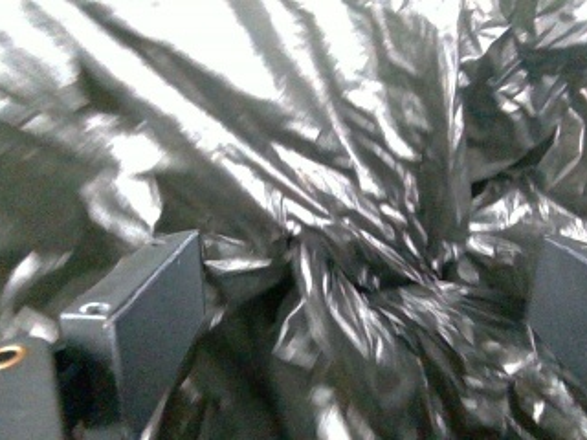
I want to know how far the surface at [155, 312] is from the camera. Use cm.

7.7

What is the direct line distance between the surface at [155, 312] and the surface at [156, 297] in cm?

0.3

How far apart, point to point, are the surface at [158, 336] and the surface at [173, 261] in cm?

1.5

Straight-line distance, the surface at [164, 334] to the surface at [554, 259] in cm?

8.3

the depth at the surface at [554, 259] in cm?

8.2

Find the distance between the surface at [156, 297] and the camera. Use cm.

7.7

